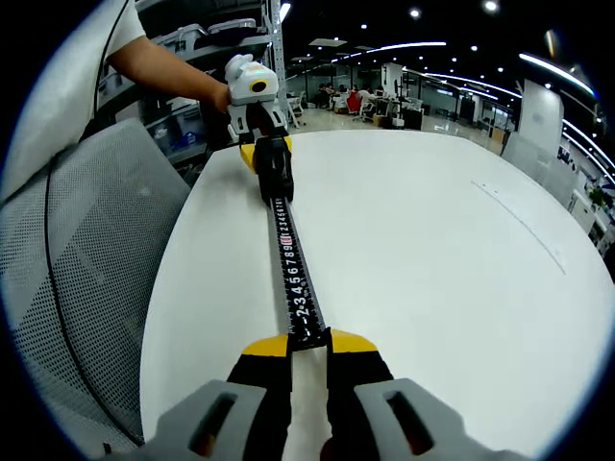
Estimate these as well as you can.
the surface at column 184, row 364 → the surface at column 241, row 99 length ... 35 cm
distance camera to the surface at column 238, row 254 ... 21 cm
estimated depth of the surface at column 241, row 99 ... 26 cm
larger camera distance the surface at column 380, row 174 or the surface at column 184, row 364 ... the surface at column 380, row 174
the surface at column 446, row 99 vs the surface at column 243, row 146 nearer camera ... the surface at column 243, row 146
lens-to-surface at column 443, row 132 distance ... 341 cm
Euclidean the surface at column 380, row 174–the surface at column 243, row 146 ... 24 cm
